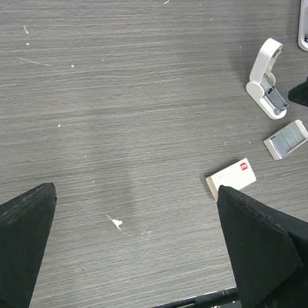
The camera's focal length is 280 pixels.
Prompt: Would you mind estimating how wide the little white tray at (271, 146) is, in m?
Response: about 0.034 meters

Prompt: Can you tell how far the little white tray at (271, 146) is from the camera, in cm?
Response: about 35.1 centimeters

